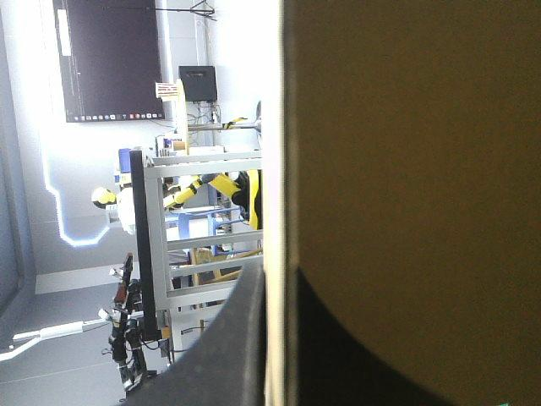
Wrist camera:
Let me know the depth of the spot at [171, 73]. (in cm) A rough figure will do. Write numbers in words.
Six hundred thirteen centimetres
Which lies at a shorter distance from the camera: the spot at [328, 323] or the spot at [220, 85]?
The spot at [328, 323]
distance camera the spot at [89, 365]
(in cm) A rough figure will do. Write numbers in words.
Three hundred seventy-three centimetres
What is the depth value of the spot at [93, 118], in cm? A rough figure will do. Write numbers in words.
Six hundred two centimetres
